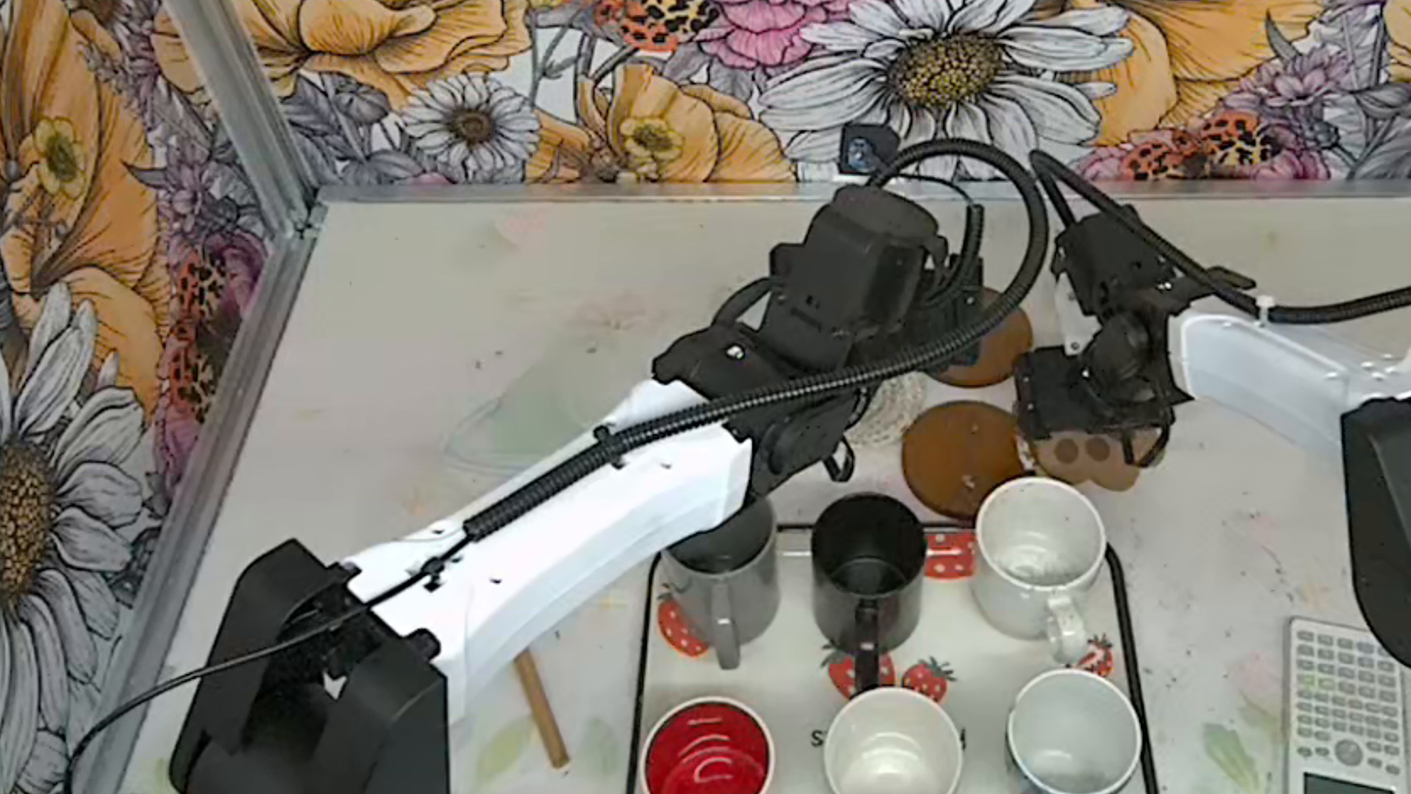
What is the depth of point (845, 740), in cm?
82.9
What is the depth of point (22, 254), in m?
0.880
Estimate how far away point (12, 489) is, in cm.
86.7
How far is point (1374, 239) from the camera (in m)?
1.239
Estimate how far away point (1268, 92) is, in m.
1.216
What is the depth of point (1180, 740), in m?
0.897
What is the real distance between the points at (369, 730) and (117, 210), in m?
0.709
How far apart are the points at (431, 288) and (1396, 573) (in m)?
0.865
